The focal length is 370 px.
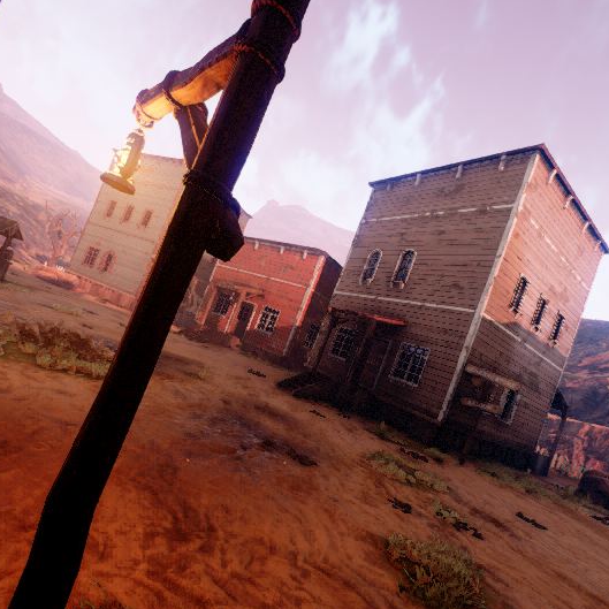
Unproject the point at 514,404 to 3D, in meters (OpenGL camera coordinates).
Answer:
(8.53, -4.11, -14.82)

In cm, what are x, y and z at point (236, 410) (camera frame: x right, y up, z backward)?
(-144, -226, -767)

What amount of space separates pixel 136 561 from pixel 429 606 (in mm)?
2564

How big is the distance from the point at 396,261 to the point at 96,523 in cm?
1556

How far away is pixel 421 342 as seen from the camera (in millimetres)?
14044

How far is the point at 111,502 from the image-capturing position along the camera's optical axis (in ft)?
9.55

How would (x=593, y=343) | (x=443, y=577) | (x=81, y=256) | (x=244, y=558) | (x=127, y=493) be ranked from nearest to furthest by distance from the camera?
(x=244, y=558)
(x=127, y=493)
(x=443, y=577)
(x=81, y=256)
(x=593, y=343)

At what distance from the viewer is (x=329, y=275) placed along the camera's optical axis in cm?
2176

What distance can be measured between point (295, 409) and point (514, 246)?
9731 millimetres

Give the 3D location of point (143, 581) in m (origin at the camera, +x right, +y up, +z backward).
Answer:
(-1.01, -1.75, -2.19)

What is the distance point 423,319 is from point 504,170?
6222 millimetres

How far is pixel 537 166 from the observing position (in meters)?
13.5

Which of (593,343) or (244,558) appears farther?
(593,343)

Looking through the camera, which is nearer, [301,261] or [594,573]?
[594,573]

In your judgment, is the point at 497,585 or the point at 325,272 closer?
the point at 497,585

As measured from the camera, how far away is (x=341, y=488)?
531cm

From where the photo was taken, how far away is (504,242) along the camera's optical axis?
1302 cm

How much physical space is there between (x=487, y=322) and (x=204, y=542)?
1262 centimetres

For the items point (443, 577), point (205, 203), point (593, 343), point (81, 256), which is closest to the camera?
point (205, 203)

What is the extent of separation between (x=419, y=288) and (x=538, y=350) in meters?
5.81

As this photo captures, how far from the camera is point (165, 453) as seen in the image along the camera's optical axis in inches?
167

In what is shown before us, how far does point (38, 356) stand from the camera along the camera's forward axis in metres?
6.01

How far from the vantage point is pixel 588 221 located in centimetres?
1606
